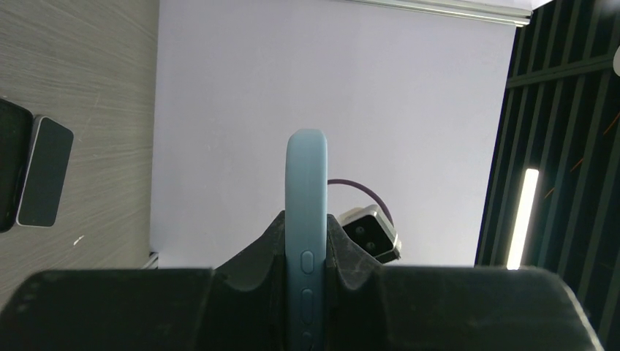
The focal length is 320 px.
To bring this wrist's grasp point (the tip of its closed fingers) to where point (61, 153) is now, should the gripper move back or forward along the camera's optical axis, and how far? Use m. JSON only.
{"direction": "forward", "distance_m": 0.307}

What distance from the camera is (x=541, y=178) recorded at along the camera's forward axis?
215.7cm

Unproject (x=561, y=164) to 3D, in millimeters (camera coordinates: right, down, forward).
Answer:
(1592, -72, 1975)

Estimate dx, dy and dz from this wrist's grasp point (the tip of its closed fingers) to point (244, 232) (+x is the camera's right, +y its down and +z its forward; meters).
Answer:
(-0.180, 0.140, 0.734)

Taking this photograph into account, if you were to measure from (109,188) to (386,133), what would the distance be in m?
0.669

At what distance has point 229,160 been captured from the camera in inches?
33.42

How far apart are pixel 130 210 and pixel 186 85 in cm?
33.7

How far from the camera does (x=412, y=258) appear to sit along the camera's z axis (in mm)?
931

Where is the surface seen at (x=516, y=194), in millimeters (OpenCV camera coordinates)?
(1589, 143, 2408)

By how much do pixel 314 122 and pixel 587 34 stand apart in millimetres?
2111

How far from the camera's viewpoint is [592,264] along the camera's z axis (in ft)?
5.658

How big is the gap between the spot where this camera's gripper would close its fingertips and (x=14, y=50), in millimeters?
452

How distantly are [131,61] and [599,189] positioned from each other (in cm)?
237.0

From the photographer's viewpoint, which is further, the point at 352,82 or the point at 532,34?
the point at 532,34

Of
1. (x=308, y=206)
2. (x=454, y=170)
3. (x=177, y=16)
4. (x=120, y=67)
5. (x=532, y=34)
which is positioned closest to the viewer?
(x=308, y=206)

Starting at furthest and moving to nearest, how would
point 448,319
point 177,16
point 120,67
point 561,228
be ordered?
point 561,228, point 177,16, point 120,67, point 448,319

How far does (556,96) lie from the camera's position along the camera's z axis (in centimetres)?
205.2

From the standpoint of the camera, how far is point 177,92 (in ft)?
2.660

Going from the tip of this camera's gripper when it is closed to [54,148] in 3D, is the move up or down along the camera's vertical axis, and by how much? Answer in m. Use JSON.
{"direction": "up", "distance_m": 0.058}

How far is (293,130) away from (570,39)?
2213 millimetres

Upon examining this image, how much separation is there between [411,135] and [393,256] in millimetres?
641

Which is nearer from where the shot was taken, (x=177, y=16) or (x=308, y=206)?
(x=308, y=206)

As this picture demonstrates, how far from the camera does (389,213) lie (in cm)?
90.6

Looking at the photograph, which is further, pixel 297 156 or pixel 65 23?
pixel 65 23

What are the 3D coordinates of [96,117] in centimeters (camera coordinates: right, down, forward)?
(-37.3, -10.3, 54.8)

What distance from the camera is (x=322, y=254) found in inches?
3.58

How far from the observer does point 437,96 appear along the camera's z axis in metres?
0.864
